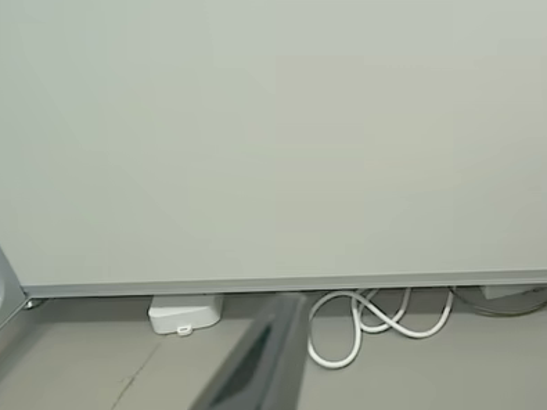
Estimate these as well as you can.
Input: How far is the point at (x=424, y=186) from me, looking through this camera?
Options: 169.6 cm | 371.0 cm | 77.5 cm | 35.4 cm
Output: 77.5 cm
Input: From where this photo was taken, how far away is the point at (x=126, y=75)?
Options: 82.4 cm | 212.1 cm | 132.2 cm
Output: 82.4 cm
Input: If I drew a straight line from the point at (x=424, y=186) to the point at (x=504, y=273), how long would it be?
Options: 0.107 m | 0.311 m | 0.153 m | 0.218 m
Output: 0.153 m
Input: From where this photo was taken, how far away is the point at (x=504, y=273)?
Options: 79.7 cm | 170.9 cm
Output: 79.7 cm
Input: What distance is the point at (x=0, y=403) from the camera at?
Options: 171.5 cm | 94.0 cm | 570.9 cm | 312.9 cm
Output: 94.0 cm
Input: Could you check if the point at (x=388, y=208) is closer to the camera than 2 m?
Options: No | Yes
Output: Yes
